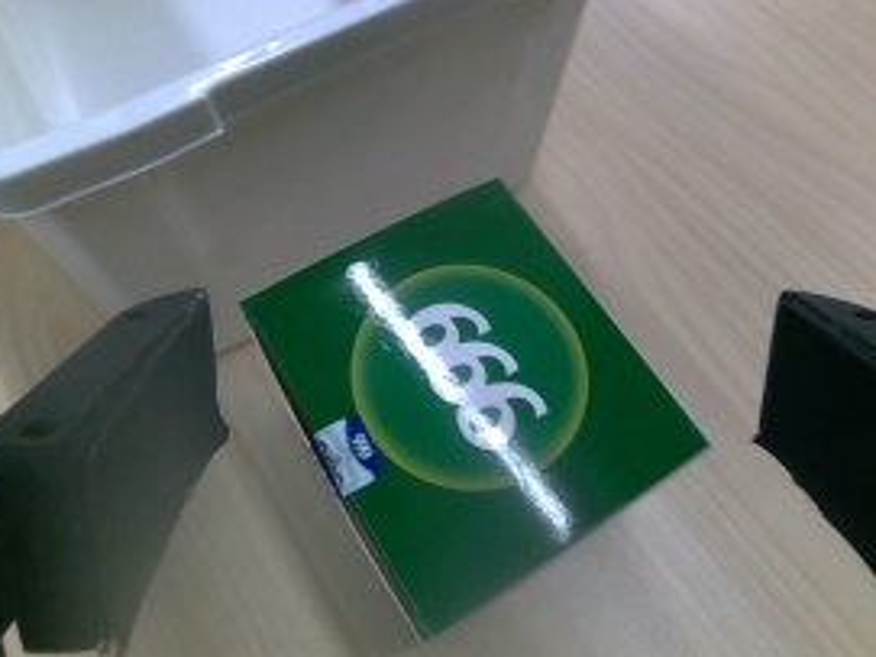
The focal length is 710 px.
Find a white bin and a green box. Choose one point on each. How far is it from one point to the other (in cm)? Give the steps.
White bin: pixel (195, 79), depth ≈ 13.2 cm
Green box: pixel (492, 422), depth ≈ 15.3 cm
Difference in the image plane ≈ 9.0 cm
Depth difference = 15.3 - 13.2 = 2.1 cm
Straight-line distance = sqrt(difference in the image plane^2 + depth difference^2) = sqrt(9.0^2 + 2.1^2) = 9.2 cm
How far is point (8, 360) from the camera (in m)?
0.241
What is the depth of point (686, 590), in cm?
20.7
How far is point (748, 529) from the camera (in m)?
0.215
